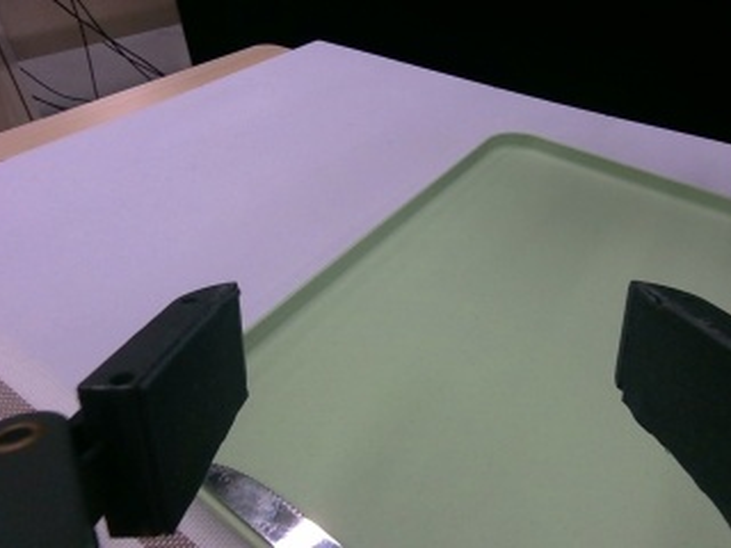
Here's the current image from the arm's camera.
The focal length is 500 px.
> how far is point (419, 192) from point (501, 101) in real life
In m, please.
0.231
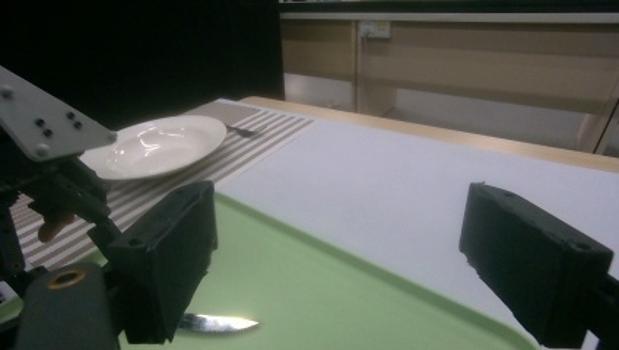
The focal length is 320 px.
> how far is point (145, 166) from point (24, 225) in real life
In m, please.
0.155
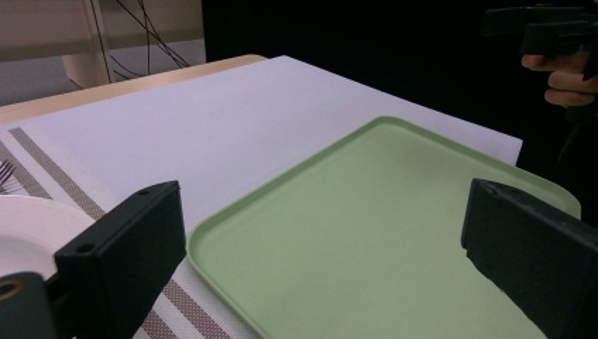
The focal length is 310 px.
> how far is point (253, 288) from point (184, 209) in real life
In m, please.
0.109
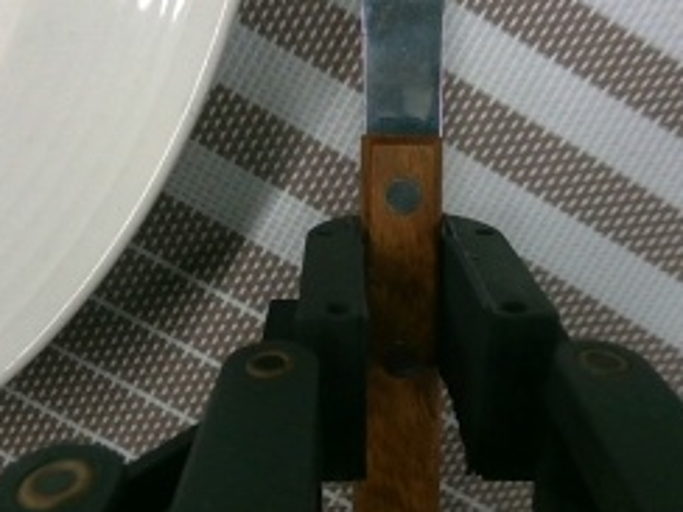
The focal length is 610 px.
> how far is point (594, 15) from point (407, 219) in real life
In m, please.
0.055
